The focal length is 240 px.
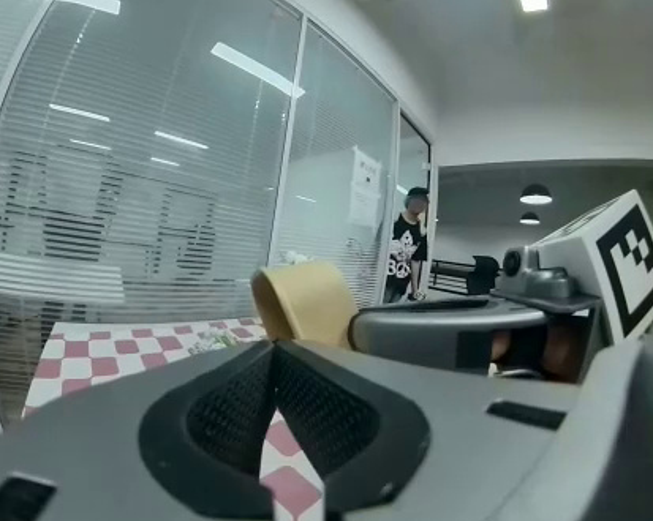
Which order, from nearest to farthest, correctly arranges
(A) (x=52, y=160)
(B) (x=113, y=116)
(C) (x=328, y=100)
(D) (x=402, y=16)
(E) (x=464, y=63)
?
(A) (x=52, y=160) → (B) (x=113, y=116) → (C) (x=328, y=100) → (D) (x=402, y=16) → (E) (x=464, y=63)

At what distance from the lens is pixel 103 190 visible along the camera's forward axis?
0.496 m

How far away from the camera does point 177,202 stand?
68.5cm

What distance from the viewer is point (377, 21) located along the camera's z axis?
4.644 feet

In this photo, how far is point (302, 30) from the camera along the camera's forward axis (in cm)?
91.6

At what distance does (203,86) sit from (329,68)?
82.1 cm

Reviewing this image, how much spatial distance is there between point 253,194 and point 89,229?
617 millimetres

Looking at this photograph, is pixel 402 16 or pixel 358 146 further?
pixel 402 16

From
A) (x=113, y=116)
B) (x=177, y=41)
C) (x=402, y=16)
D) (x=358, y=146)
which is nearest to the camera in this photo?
(x=113, y=116)

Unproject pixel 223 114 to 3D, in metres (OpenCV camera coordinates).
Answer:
(-0.374, -0.555, 0.737)

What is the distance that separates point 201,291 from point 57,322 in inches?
19.75

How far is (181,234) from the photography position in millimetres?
716

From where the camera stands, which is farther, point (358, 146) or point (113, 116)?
point (358, 146)

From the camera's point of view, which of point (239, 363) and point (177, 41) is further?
point (177, 41)

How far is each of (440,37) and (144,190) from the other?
2.921 metres

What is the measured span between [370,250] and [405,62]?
181.7 cm

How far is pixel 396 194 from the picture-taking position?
72.73 inches

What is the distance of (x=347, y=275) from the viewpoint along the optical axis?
1.493 meters

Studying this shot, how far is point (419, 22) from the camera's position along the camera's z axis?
1629 mm

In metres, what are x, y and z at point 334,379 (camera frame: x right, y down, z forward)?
(0.004, 0.040, 0.079)

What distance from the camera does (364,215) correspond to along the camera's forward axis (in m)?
1.546

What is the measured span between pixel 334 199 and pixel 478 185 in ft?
14.461

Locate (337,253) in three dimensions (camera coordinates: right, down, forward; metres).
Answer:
(0.064, -0.039, 1.384)
